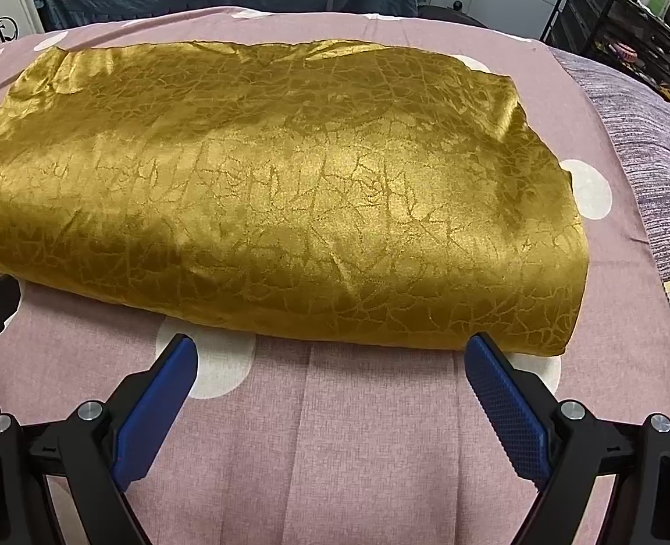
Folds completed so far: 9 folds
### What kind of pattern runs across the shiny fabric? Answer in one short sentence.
It has an irregular pattern of crackle-like lines.

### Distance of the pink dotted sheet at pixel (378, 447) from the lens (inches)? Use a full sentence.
The z-distance from the camera to the pink dotted sheet at pixel (378, 447) is 7.8in.

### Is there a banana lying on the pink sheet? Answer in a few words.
No, there isn't.

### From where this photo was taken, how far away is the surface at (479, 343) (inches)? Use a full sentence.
The scene depth at the surface at (479, 343) is 4.1in.

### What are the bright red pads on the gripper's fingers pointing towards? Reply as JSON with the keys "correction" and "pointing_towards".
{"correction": "The pads are blue, not red.", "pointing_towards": "the gold fabric"}

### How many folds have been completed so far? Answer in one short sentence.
9 folds have been completed so far.

